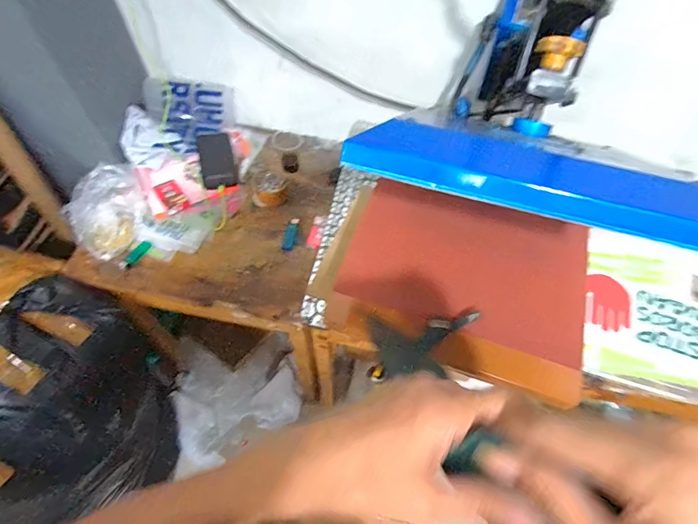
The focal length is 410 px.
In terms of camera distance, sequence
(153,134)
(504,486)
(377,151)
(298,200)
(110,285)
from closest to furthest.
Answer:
(504,486)
(377,151)
(110,285)
(298,200)
(153,134)

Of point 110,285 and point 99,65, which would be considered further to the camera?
point 99,65

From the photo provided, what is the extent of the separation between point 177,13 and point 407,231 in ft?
2.545

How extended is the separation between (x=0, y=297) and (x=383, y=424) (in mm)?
908

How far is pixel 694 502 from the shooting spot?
5.63 inches

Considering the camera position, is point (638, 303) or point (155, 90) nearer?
point (638, 303)

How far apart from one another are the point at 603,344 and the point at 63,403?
101.9 cm

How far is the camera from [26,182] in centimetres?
123.7

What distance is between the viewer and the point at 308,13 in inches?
35.08

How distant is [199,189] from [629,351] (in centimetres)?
95.0

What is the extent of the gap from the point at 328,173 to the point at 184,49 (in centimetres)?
47.2

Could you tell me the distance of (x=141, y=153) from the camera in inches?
41.02

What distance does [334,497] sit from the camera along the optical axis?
20.1 cm

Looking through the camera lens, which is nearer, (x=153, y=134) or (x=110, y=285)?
(x=110, y=285)

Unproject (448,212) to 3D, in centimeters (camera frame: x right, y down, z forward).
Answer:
(17.6, -8.8, 71.6)

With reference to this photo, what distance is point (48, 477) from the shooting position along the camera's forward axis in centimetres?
76.6

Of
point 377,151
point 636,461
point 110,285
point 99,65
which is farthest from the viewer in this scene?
point 99,65

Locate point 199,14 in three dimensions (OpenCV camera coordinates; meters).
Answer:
(-0.351, -0.583, 0.955)

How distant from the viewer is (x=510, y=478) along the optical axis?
0.616ft

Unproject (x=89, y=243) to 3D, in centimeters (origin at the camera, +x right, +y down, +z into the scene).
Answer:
(-55.3, -4.0, 86.4)

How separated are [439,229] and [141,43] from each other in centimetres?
86.5

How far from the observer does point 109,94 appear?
132.6 centimetres

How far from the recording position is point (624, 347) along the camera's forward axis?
0.747 meters
